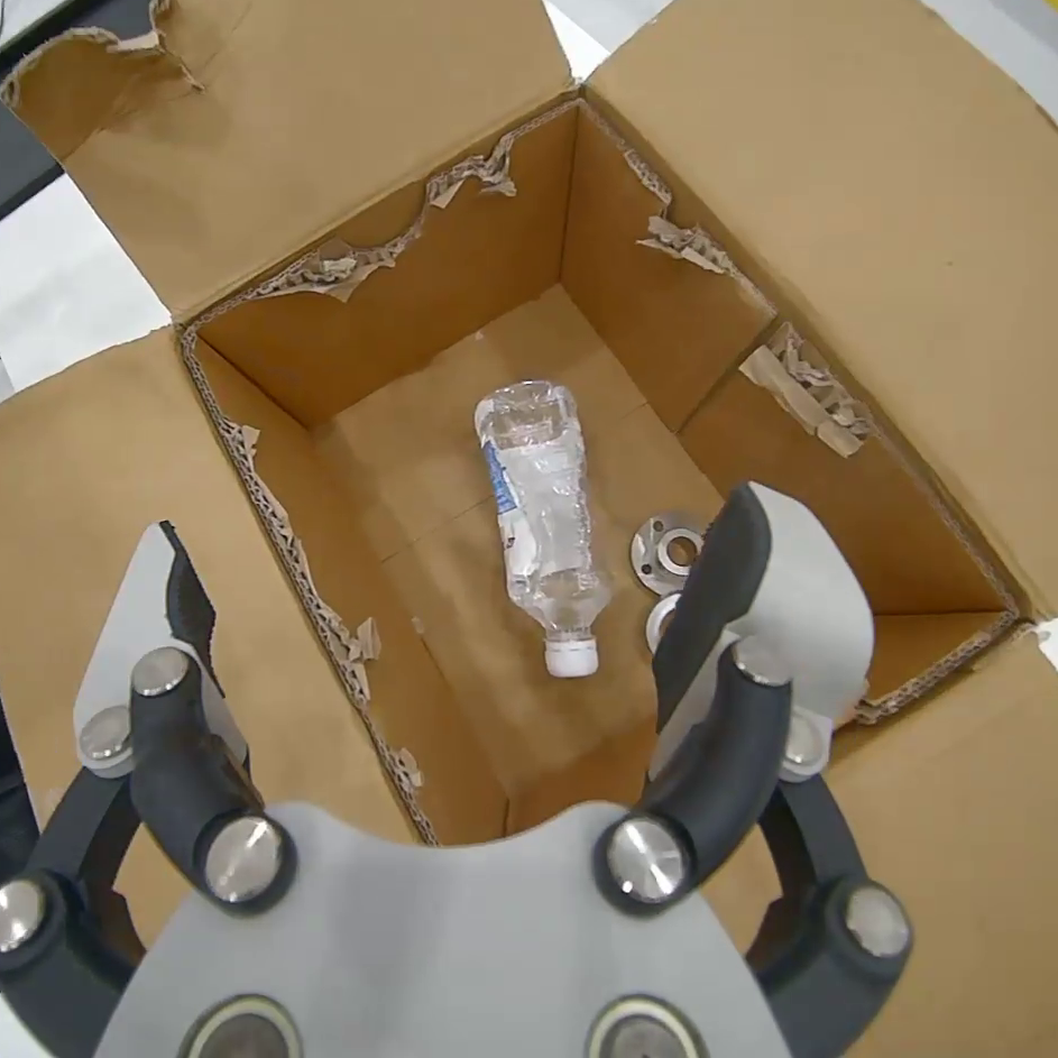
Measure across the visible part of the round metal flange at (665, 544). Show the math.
True size ≈ 5.4 cm
Endpoints: (646, 586), (681, 513)
Apparent size = √((681 − 646)² + (586 − 513)²) = 81 px
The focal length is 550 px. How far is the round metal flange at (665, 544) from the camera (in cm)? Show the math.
Depth = focal length × true size / apparent size = 550 × 5.4 / 81 = 36.7 cm
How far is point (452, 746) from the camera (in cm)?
29.0
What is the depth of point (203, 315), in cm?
26.3
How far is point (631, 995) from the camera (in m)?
0.05
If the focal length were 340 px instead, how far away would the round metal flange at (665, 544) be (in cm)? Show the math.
Depth = focal length × true size / apparent size = 340 × 5.4 / 81 = 22.7 cm
